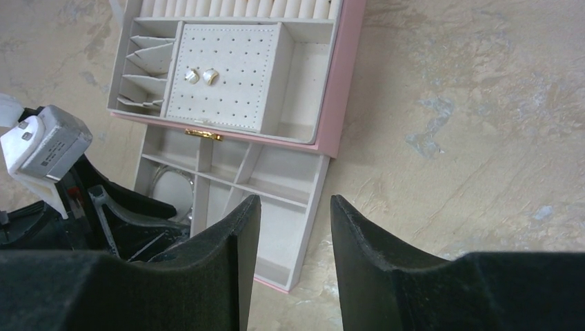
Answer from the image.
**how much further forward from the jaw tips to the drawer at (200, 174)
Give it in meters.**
0.117 m

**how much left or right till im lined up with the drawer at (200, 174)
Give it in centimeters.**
10.4 cm left

